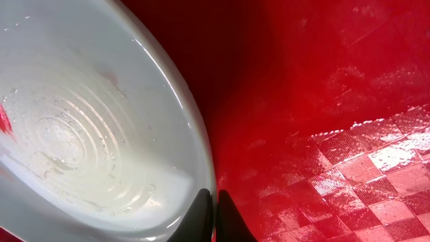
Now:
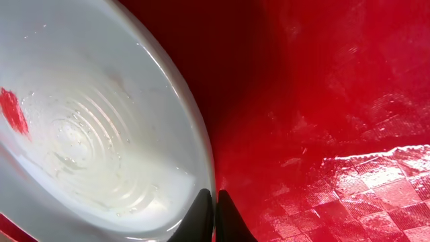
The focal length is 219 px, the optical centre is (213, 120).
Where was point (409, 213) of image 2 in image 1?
[372, 188]
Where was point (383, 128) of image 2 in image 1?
[340, 103]
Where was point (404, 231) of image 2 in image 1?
[368, 206]
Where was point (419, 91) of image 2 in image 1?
[370, 62]
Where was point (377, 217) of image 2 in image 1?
[343, 194]
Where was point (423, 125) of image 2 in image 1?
[377, 97]
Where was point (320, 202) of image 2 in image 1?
[287, 182]
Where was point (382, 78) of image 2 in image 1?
[334, 51]
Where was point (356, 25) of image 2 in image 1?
out of view
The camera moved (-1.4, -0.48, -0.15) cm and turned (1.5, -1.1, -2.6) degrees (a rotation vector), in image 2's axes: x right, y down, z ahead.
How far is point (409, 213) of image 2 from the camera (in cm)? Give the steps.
Match in image 1: (372, 188)
Lens distortion: small
Without the rotation = (372, 188) rotated by (-1.5, 1.1, 2.6) degrees = (377, 203)
Parallax in x = 377 - 409 = -32 px
Pixels from centre = 377 - 213 = 164 px
Depth = (focal length * move right - pixels from centre * move ahead) / parallax = (219 * (-1.4) - 164 * (-0.15)) / (-32) = (-306.6 - (-24.6)) / (-32) = -282 / (-32) = 8.8 cm
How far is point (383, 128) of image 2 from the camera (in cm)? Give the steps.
Match in image 1: (340, 103)
Lens distortion: small
Without the rotation = (340, 103) rotated by (-1.5, 1.1, 2.6) degrees = (346, 115)
Parallax in x = 346 - 383 = -37 px
Pixels from centre = 346 - 213 = 133 px
Depth = (focal length * move right - pixels from centre * move ahead) / parallax = (219 * (-1.4) - 133 * (-0.15)) / (-37) = (-306.6 - (-19.95)) / (-37) = -286.65 / (-37) = 7.7 cm
